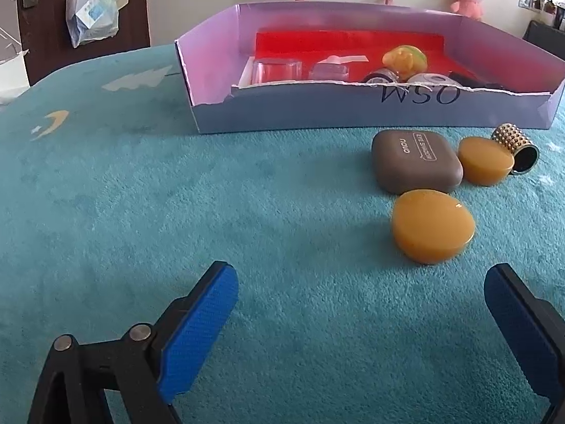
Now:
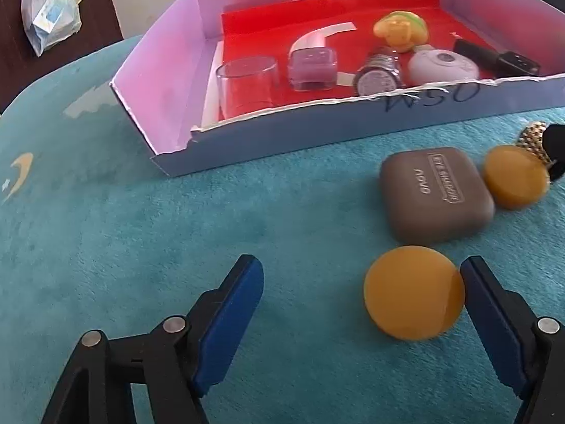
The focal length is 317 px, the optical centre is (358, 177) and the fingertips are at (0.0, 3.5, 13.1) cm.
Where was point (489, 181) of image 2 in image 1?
[461, 155]
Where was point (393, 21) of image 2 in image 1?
[399, 52]
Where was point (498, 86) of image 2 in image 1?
[476, 93]
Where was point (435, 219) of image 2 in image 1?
[411, 170]
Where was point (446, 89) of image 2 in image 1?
[431, 88]
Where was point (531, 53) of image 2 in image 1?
[514, 84]
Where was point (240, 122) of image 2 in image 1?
[270, 86]
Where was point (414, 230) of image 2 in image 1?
[394, 176]
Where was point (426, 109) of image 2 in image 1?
[415, 106]
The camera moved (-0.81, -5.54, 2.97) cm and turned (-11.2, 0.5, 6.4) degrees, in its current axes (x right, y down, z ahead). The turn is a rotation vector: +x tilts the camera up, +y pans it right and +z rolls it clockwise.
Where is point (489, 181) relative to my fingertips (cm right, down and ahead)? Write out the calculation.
Match in image 1: (461, 155)
Lens distortion: small
With the camera's turn undone = (461, 155) rotated by (11.2, -0.5, -6.4) degrees = (455, 80)
Shift in y = 80 - 181 = -101 px
Pixels from centre = 80 - 177 = -97 px
Depth = (focal length * move down - pixels from centre * move ahead) / shift = (317 * (-5.54) - (-97) * 2.97) / (-101) = (-1756.18 - (-288.09)) / (-101) = -1468.09 / (-101) = 14.5 cm
Right of the camera ~ 6.4 cm
Down from the camera ~ 0.2 cm
Offset = (right, down, depth) - fingertips = (6.4, 0.2, 14.5) - (0.0, 3.5, 13.1) = (6.4, -3.3, 1.4) cm
Between the fingers? no
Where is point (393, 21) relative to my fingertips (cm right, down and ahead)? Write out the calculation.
Match in image 1: (399, 52)
Lens distortion: too large to triangulate
Estimated depth ~ 23.8 cm
Right of the camera ~ 2.9 cm
Down from the camera ~ -12.9 cm
Offset = (right, down, depth) - fingertips = (2.9, -12.9, 23.8) - (0.0, 3.5, 13.1) = (2.9, -16.4, 10.7) cm
Between the fingers? no
